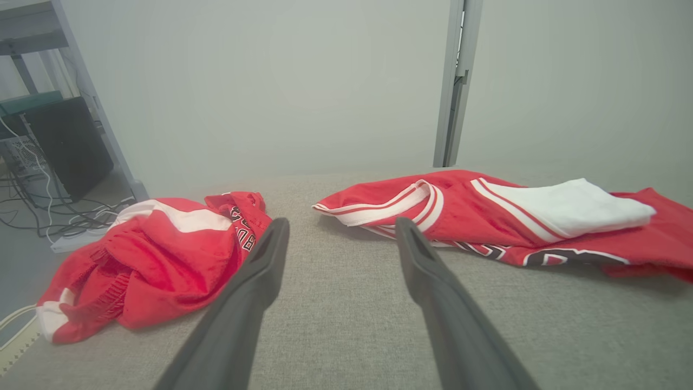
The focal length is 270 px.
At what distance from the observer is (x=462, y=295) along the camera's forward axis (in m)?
0.07

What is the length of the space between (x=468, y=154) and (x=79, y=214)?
5.429ft

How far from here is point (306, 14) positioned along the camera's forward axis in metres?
0.61

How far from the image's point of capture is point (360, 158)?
30.89 inches

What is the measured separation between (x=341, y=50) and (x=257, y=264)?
27.42 inches

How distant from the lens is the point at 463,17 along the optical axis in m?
0.61

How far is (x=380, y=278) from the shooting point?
24.2cm

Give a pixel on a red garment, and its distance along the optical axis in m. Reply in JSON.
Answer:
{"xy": [465, 216], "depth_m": 0.260}

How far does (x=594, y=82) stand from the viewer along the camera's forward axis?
2.138 ft

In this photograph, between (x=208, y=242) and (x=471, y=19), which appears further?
(x=471, y=19)

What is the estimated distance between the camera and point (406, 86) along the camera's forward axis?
0.68m

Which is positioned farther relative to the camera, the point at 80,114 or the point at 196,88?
the point at 80,114

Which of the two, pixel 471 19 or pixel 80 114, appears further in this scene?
pixel 80 114

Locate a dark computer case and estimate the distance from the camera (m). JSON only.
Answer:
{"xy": [65, 146], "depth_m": 1.318}

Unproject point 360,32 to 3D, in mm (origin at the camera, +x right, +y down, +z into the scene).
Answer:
(33, -419, 626)

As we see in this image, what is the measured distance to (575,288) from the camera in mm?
218

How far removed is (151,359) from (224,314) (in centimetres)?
20.0

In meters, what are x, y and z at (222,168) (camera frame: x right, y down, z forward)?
(-0.385, -0.121, 0.816)

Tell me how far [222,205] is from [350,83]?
0.51 meters
